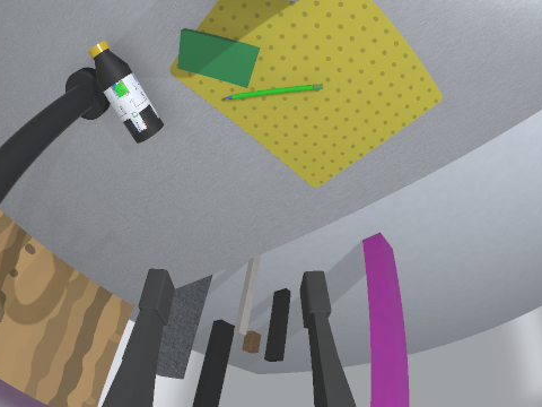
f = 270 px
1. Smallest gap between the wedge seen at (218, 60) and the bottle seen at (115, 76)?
62 mm
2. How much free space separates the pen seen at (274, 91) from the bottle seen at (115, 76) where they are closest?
102 mm
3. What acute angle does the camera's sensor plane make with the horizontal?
44°
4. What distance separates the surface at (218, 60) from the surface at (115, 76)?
142 mm
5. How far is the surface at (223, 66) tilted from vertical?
77°
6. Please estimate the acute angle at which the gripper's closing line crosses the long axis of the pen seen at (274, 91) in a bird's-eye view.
12°
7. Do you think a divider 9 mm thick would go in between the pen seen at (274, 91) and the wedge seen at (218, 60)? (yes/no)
no
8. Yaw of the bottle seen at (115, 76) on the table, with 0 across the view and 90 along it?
69°
